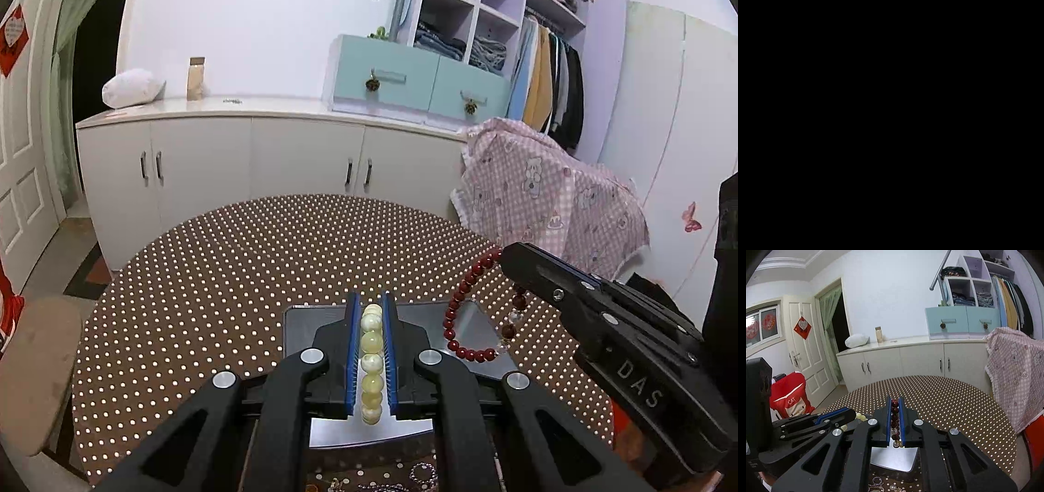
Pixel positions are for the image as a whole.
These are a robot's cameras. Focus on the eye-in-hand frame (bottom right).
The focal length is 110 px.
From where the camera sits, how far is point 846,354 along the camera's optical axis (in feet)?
3.815

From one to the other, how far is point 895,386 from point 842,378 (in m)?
2.301

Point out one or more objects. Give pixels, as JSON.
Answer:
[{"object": "dark red bead bracelet", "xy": [894, 417]}]

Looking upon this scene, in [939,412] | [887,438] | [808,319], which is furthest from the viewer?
[808,319]

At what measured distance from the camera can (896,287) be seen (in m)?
1.122

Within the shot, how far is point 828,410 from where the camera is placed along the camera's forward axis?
0.349 meters

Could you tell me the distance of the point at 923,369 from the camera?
97.0 cm

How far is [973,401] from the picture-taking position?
26.3cm

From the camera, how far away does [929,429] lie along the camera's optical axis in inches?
2.63

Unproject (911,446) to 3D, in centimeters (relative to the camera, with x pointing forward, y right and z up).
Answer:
(6.2, 1.1, -4.8)

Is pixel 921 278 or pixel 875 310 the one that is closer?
pixel 921 278

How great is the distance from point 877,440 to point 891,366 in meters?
0.996

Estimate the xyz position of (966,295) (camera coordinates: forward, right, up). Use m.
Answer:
(0.819, 0.744, 0.784)

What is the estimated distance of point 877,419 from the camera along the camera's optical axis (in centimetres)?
8.3

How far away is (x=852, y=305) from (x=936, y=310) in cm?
119.4

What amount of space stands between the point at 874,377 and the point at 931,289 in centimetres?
102.1

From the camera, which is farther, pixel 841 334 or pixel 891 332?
pixel 841 334

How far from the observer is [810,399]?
147.6cm
